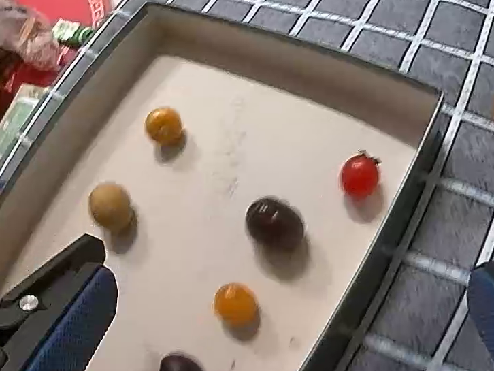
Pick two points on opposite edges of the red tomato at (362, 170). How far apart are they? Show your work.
Real span: about 2.2 cm
Opposite edges: (349, 196), (370, 156)
Span in the image = sqrt((370 - 349)^2 + (196 - 156)^2) = 45 px
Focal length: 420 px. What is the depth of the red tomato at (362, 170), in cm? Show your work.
Depth = focal length * real span / span in the image = 420 * 2.2 / 45 = 20.5 cm
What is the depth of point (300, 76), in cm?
23.9
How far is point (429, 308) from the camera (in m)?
0.175
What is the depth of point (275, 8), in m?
0.285
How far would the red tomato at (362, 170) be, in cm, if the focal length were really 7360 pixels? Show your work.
Depth = focal length * real span / span in the image = 7360 * 2.2 / 45 = 359.8 cm
